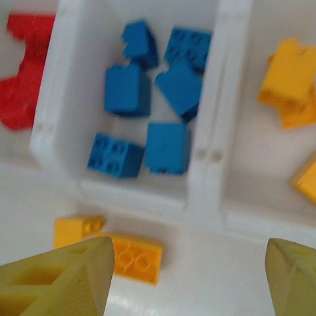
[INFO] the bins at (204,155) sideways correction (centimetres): right 0.9
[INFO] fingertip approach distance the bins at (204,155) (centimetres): 7.4
